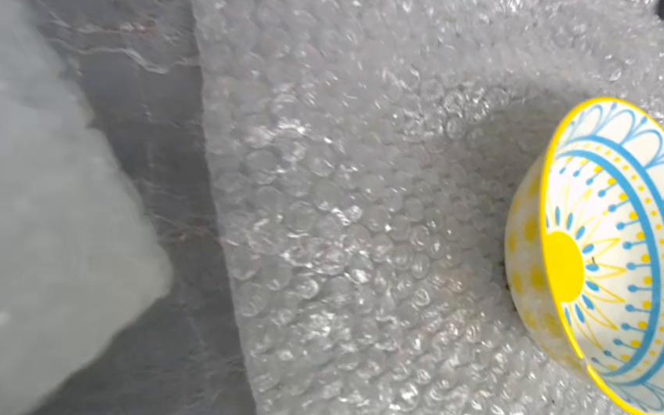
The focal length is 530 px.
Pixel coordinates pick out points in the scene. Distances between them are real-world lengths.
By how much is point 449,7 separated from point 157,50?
0.125 meters

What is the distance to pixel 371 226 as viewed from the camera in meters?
0.196

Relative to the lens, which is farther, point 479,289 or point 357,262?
point 479,289

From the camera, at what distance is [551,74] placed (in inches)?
10.19

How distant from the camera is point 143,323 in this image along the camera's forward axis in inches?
6.36

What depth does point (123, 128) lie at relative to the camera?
0.554 ft

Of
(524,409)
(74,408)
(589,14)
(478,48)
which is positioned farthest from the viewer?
(589,14)

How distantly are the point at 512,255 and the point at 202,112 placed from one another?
0.119 meters

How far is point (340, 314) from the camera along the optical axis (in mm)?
184

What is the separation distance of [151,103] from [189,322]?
0.201 feet

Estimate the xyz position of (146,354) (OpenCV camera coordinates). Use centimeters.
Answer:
(-4.7, 3.8, 16.0)

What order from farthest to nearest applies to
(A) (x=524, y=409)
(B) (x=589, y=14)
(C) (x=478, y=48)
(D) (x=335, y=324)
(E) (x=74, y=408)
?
(B) (x=589, y=14)
(C) (x=478, y=48)
(A) (x=524, y=409)
(D) (x=335, y=324)
(E) (x=74, y=408)

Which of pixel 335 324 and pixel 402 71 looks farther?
pixel 402 71

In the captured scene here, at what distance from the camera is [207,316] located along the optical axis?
16.8 cm

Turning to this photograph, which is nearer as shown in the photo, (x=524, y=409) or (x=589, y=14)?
(x=524, y=409)

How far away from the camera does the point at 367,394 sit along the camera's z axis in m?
0.183

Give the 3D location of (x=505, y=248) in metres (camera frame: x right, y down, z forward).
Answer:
(0.077, 0.017, 0.222)

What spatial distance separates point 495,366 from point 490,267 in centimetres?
3.9

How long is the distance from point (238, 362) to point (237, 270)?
0.026m

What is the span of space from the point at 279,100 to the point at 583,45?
0.189 metres

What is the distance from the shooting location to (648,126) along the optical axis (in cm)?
20.5

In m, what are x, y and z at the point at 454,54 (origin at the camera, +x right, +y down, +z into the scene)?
(0.056, -0.064, 0.230)

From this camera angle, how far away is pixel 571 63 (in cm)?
26.8
